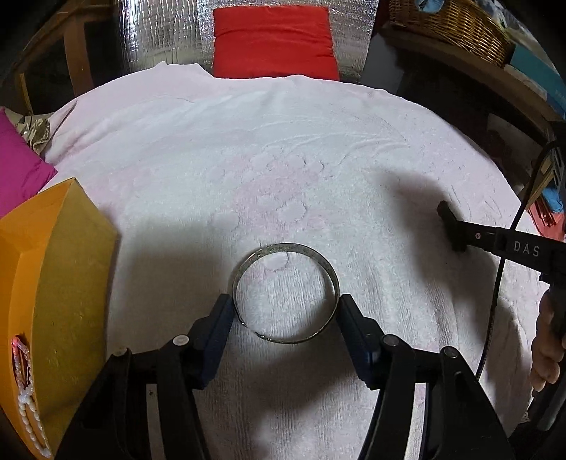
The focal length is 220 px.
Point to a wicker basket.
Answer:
(449, 28)

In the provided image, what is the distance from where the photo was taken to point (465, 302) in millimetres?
123

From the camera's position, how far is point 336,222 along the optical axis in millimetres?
157

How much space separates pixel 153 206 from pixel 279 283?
126mm

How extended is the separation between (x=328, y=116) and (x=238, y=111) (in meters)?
0.129

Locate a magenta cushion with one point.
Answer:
(18,169)

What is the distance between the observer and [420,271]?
13.7cm

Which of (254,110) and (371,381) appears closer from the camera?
(371,381)

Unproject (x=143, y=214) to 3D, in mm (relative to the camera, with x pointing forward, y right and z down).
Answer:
(157, -118, -25)

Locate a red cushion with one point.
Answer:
[274,43]

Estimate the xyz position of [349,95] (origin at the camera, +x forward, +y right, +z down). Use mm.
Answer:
(361, 139, -309)

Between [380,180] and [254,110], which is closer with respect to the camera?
[380,180]

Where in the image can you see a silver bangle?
[286,293]

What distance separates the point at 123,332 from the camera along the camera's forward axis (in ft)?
0.345

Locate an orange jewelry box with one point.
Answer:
[49, 282]

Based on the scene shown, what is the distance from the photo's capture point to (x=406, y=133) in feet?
0.894

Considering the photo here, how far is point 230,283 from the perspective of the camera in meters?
0.130

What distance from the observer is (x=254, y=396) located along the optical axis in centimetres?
9.3

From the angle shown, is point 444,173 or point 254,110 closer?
point 444,173

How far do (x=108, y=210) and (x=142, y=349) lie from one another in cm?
14.0

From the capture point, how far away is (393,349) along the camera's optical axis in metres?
0.066

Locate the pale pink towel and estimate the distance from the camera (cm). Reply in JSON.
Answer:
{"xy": [283, 159], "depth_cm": 19.5}

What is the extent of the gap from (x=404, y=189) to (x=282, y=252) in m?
0.140
